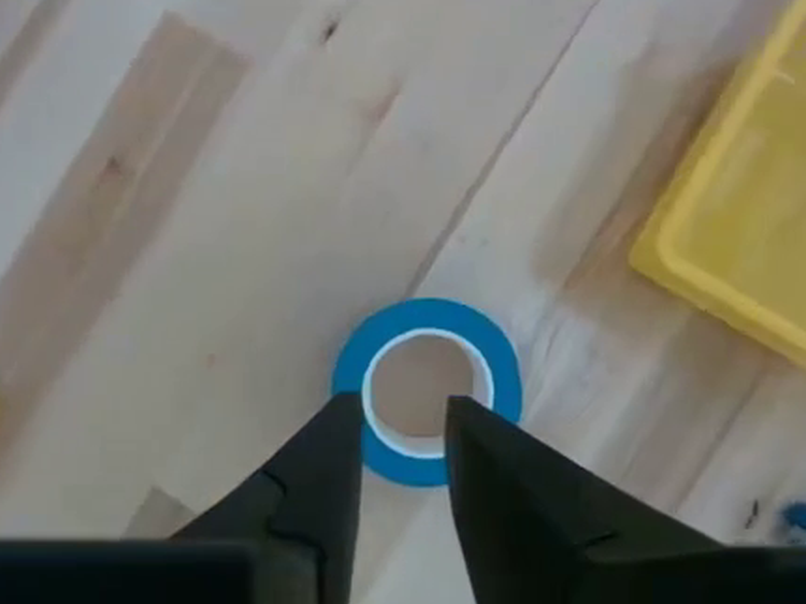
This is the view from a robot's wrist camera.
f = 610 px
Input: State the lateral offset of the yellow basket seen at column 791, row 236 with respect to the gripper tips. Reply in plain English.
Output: The horizontal offset in the image from the tool tip to the yellow basket is 14.9 cm to the right.
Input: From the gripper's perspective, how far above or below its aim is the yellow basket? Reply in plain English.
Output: For the arm to point straight at the yellow basket, its up/down shift in the gripper's own frame is 0.7 cm up.
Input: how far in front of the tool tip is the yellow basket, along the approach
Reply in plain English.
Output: The fingertips would draw level with the yellow basket after a forward move of 11.6 cm.
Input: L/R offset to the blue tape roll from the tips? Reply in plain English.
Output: Measured left/right from the fingertips, the blue tape roll sits 0.8 cm to the right.
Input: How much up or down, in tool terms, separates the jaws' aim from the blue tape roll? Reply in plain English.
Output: In the wrist camera image, the vertical offset of the blue tape roll from the gripper's pointing line is 5.2 cm down.
